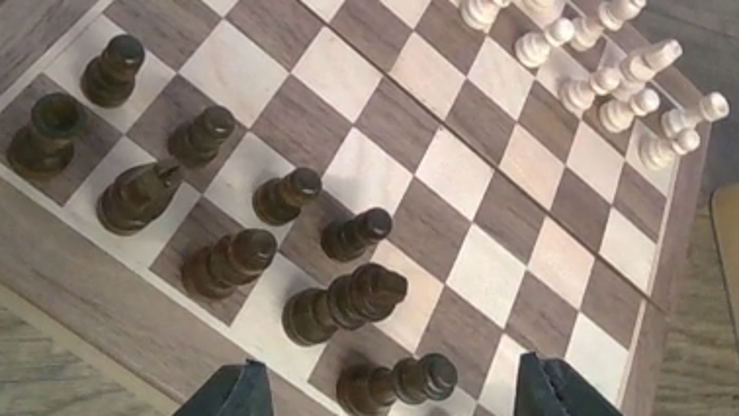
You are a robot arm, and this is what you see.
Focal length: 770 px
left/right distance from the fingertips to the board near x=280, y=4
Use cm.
It comes to 4.3 centimeters to the left.
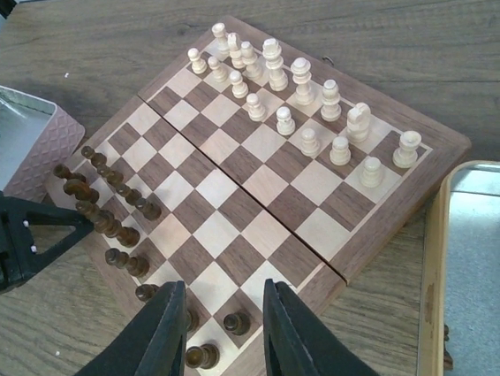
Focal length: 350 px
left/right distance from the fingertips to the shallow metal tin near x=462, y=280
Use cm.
It comes to 16.9 centimeters to the right.
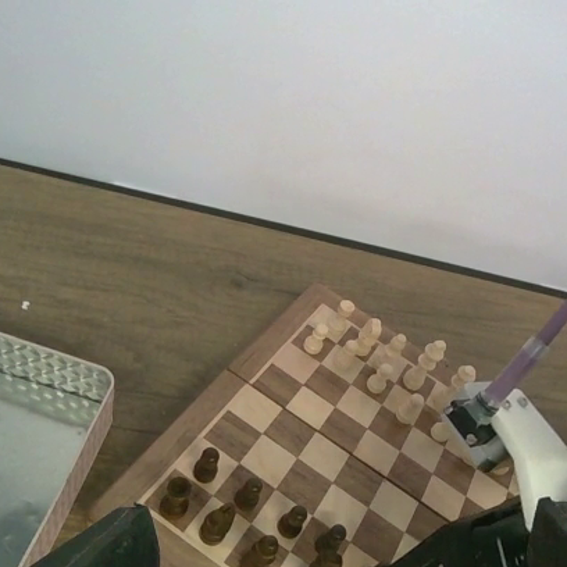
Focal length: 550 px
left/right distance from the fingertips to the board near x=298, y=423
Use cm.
It comes to 3.4 centimeters to the left.
